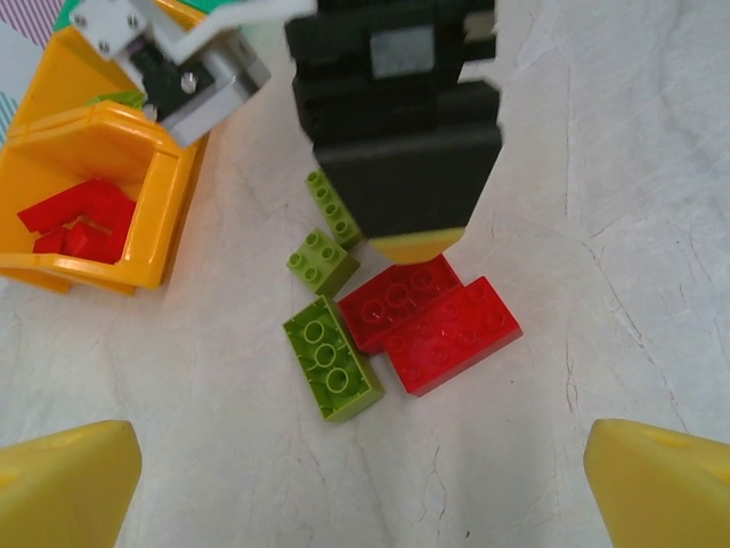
1. In a mirror-image copy of the picture, is the red lego at pixel <470, 324> farther right than the square lime brick at pixel <323, 265>?
no
2. After rotating the image 360 degrees, does the square lime brick at pixel <323, 265> appear to the left of the red lego at pixel <470, 324>?
yes
3. After turning the picture upside down, would the long lime green brick at pixel <346, 387> end up nearer the top edge than the square lime brick at pixel <323, 265>?
yes
